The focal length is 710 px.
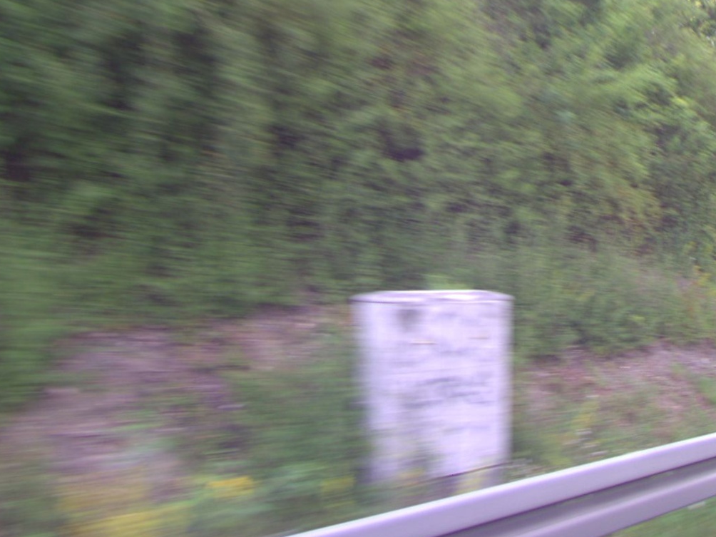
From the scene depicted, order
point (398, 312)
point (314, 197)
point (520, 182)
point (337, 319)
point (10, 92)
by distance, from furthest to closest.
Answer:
point (520, 182)
point (314, 197)
point (10, 92)
point (337, 319)
point (398, 312)

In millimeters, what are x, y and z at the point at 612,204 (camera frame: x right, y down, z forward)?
(3876, -945, 10459)

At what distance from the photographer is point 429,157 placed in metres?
7.71

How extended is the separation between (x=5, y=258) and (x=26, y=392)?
3.34 ft

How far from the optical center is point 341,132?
7.79 metres

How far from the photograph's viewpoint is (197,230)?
6.79 metres

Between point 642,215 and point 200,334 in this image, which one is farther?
point 642,215

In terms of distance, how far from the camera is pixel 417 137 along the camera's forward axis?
8.40 m

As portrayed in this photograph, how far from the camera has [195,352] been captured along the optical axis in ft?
19.9

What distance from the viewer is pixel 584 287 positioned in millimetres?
8158

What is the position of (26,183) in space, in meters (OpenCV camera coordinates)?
(-2.84, -0.70, 6.47)

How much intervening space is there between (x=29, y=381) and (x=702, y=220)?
10.9 meters

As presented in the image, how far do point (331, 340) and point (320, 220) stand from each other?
3011mm

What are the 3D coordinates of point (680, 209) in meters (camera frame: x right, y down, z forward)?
(5.63, -0.99, 11.85)

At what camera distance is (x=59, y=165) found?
6.11 meters

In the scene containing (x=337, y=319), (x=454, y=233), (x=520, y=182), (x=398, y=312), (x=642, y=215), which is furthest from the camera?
(x=642, y=215)

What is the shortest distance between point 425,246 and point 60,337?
3786 millimetres

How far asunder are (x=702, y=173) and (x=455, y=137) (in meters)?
6.26

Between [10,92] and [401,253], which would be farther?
[401,253]

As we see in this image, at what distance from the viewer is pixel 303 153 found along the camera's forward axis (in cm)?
784

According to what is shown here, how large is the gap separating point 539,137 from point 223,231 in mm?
4869

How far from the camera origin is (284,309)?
268 inches

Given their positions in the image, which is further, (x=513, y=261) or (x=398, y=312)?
(x=513, y=261)
